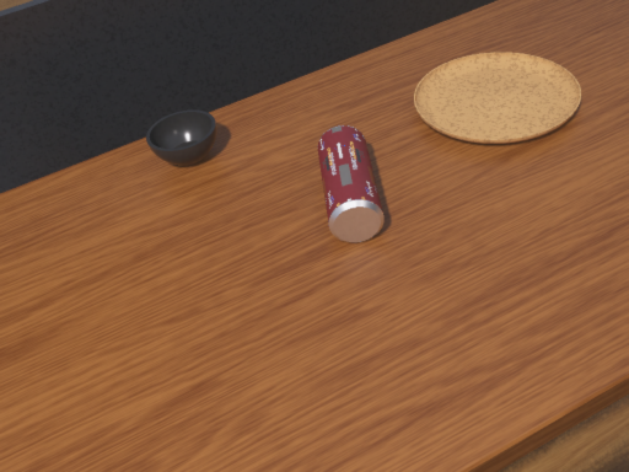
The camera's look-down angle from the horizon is 42°.
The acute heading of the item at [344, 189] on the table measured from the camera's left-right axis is 85°.
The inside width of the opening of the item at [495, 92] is 184 mm.
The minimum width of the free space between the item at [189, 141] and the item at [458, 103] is 233 mm.
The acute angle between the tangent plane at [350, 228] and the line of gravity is 0°.
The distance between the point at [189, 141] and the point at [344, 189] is 264 mm.
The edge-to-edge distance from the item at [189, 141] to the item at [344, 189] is 127 mm.
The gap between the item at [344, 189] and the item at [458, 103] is 83 mm.
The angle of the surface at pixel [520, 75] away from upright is 89°.
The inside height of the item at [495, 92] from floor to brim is 13 mm.
